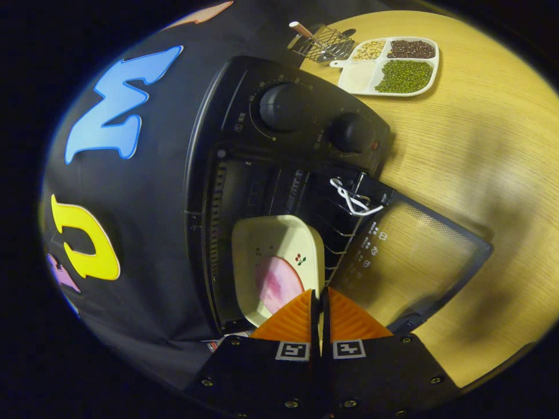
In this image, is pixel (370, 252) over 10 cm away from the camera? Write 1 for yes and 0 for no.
1
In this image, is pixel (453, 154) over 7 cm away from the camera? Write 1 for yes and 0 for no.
1
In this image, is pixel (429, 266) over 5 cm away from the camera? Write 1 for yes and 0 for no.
1
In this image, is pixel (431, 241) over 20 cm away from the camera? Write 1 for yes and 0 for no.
0
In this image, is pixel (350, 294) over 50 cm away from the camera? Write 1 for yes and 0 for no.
0
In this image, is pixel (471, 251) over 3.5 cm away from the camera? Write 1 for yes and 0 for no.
1
